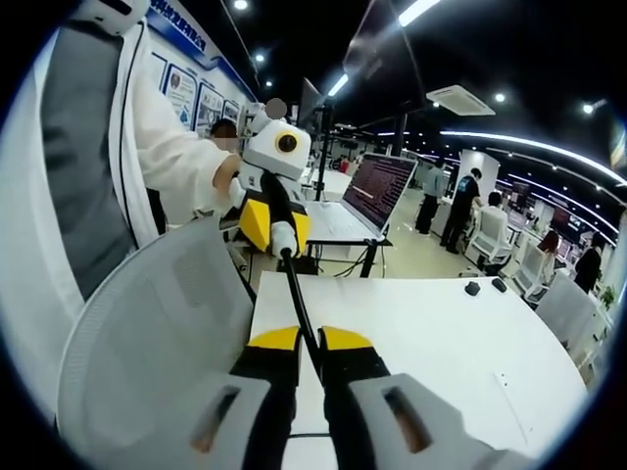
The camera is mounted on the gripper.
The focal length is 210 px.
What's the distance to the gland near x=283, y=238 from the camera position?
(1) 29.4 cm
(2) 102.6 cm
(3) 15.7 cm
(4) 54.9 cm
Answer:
3
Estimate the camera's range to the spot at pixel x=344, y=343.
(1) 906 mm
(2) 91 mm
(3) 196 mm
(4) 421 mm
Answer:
2
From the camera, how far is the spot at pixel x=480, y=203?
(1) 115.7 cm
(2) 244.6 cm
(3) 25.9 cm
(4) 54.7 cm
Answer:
2
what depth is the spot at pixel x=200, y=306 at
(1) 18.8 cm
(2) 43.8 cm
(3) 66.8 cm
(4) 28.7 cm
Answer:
4
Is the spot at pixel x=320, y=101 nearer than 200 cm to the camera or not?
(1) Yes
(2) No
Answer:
1
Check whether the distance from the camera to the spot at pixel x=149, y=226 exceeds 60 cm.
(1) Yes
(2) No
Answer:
2
